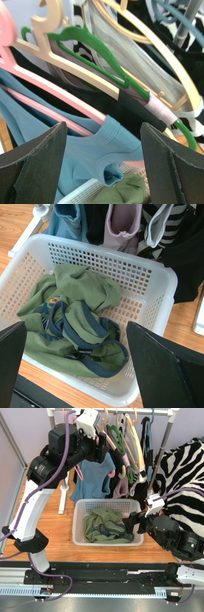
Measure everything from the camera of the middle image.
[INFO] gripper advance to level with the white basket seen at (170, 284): 0.152 m
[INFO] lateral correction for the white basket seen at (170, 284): Right
